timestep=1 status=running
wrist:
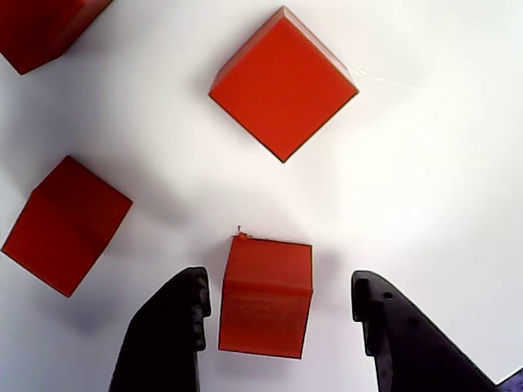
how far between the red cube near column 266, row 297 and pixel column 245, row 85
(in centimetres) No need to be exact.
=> about 5 cm
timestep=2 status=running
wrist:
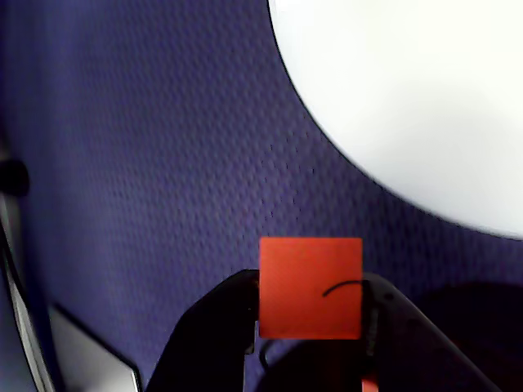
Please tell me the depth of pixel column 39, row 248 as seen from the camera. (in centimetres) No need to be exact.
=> about 44 cm
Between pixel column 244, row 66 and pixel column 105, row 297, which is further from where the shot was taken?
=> pixel column 105, row 297
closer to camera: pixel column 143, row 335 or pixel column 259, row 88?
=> pixel column 259, row 88
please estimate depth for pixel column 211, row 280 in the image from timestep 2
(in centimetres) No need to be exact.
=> about 29 cm
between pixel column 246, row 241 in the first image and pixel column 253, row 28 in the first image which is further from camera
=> pixel column 246, row 241 in the first image
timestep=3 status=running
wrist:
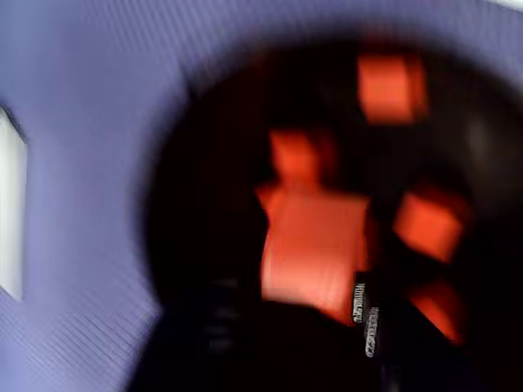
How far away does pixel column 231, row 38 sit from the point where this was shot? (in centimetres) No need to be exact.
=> about 22 cm
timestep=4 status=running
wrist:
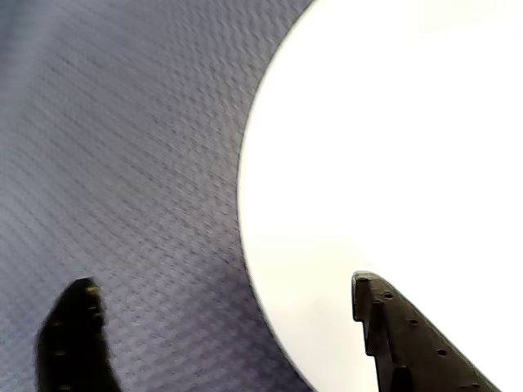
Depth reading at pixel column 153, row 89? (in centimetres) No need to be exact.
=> about 28 cm
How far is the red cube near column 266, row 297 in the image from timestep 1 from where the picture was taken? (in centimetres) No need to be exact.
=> about 10 cm
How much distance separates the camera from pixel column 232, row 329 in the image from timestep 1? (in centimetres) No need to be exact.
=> about 10 cm
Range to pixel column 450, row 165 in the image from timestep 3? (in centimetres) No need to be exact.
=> about 20 cm
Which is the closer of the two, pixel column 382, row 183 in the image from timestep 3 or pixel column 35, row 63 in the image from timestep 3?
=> pixel column 382, row 183 in the image from timestep 3
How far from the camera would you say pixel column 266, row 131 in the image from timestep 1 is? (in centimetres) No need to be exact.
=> about 9 cm
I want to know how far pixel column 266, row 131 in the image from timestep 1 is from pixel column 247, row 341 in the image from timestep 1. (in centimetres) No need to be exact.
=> about 5 cm
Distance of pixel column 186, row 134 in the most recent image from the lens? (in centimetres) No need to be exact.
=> about 26 cm
